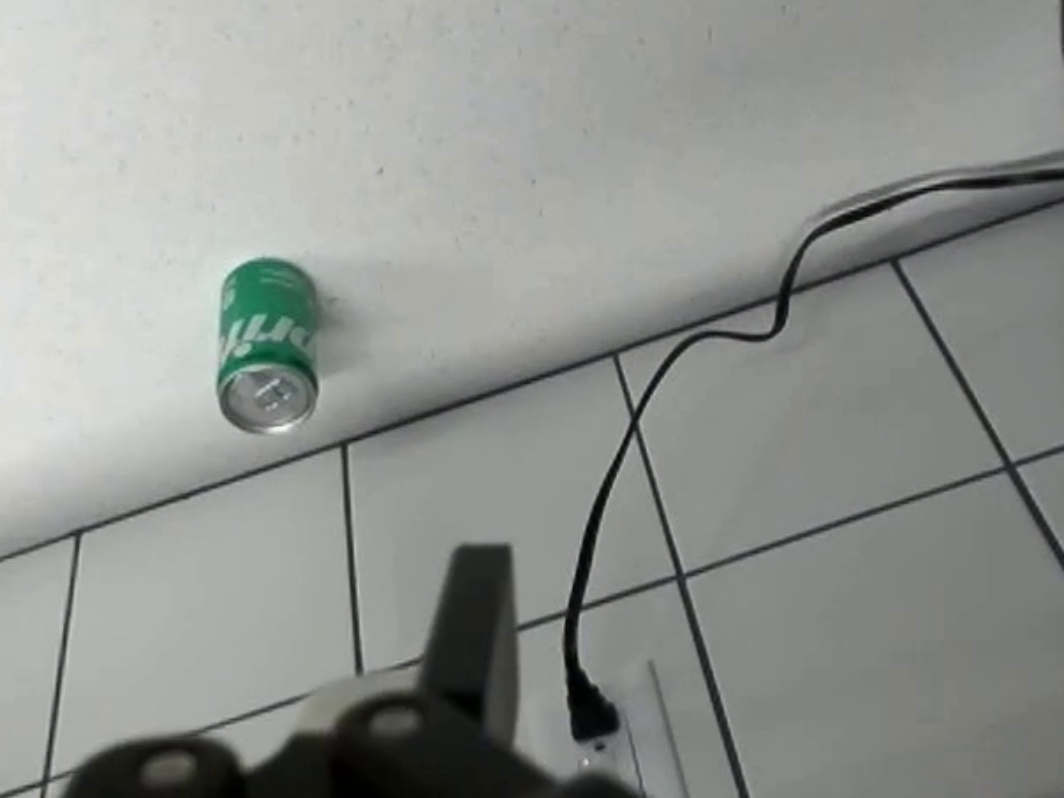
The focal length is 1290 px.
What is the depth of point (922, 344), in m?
0.836
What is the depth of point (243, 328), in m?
0.743
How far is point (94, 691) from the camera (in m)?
0.819
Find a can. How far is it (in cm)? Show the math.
Position in the image: (265, 353)
Endpoints: (219, 345), (314, 345)
Size in pixels = 314 - 219 = 95 px
Real size ~ 5.3 cm
Depth = focal length * real size / size in pixels = 1290 * 5.3 / 95 = 72.0 cm
